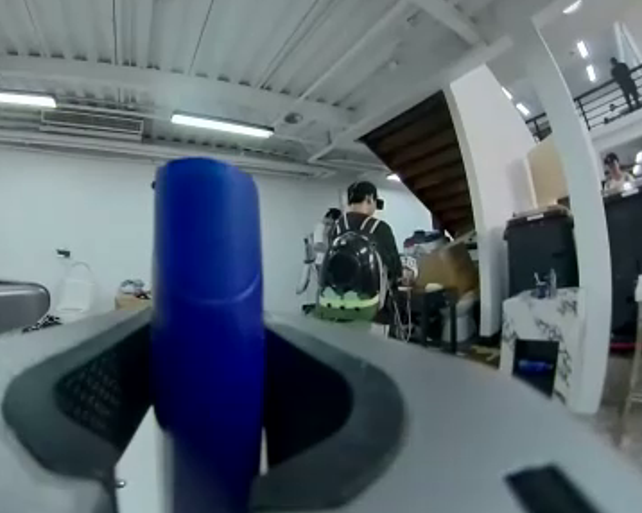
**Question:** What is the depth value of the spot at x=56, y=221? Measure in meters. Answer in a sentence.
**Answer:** The camera's distance to the spot at x=56, y=221 comes out to 2.27 meters.

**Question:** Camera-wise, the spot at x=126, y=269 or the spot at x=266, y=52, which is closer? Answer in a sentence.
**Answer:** Between the spot at x=126, y=269 and the spot at x=266, y=52, the one closer to the camera is the spot at x=266, y=52.

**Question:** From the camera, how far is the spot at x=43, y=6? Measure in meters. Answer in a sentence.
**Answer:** Seen from the camera, the spot at x=43, y=6 lies at a depth of 0.63 meters.

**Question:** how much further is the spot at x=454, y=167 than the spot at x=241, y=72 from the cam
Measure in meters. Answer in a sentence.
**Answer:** Relative to the spot at x=241, y=72, the spot at x=454, y=167 is further back by 1.59 meters.

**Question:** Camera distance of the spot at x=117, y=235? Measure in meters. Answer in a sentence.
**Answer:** From the lens, the spot at x=117, y=235 is about 2.79 meters away.

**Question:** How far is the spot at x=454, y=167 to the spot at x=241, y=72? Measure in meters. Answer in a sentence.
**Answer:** As the crow flies, the spot at x=454, y=167 to the spot at x=241, y=72 is 2.99 meters.

